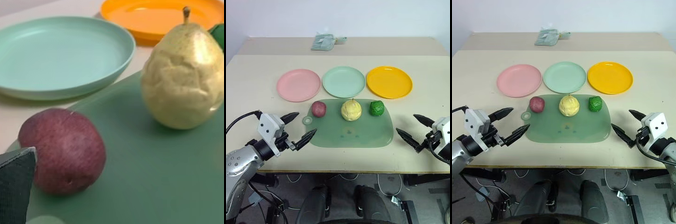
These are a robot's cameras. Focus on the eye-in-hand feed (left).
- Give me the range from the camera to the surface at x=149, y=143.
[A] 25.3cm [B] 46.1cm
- [A]
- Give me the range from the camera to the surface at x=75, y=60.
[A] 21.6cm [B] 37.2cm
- [B]
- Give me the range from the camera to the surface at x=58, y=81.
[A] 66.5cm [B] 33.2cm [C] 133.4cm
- [B]
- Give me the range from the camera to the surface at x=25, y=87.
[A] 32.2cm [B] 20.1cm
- [A]
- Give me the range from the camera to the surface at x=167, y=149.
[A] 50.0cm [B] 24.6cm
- [B]
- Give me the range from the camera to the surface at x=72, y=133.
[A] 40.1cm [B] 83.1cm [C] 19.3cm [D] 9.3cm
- [C]
